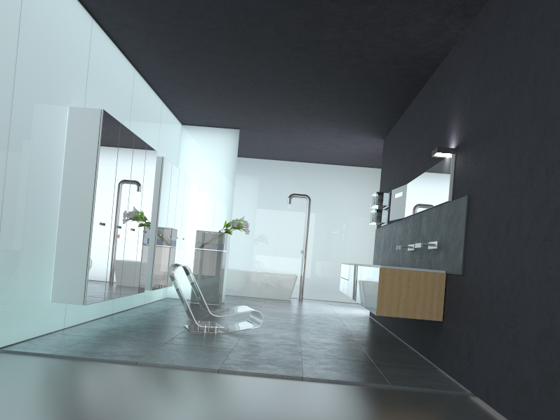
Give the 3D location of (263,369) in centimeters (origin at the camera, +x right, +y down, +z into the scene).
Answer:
(-16, 152, 587)

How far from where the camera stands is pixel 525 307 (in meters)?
4.48

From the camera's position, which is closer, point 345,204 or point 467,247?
point 467,247

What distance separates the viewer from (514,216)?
16.1 feet

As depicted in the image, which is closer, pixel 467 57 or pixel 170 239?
pixel 467 57

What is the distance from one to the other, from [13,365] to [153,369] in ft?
3.81

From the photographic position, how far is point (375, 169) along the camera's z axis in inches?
682

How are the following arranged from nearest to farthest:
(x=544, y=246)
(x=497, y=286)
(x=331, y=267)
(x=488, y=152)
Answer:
1. (x=544, y=246)
2. (x=497, y=286)
3. (x=488, y=152)
4. (x=331, y=267)

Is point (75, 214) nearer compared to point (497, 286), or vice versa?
point (497, 286)

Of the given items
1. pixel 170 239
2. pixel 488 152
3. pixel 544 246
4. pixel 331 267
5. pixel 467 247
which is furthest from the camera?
pixel 331 267

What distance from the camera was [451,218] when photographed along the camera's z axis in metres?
6.84

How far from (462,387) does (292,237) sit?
37.7ft

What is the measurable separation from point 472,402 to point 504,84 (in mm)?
2760

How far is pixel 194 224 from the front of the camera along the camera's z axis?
13448mm

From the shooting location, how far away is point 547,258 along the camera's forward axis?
4.19m

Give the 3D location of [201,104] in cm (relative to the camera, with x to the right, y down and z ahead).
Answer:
(-147, -195, 1165)

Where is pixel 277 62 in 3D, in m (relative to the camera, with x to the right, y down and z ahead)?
(-0.04, -2.05, 8.83)

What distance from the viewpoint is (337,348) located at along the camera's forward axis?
773cm

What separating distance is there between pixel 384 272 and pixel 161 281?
16.9 ft

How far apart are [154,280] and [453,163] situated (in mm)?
5454

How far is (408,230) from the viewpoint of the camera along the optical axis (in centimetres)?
938

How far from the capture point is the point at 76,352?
588 centimetres

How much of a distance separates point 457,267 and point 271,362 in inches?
84.4
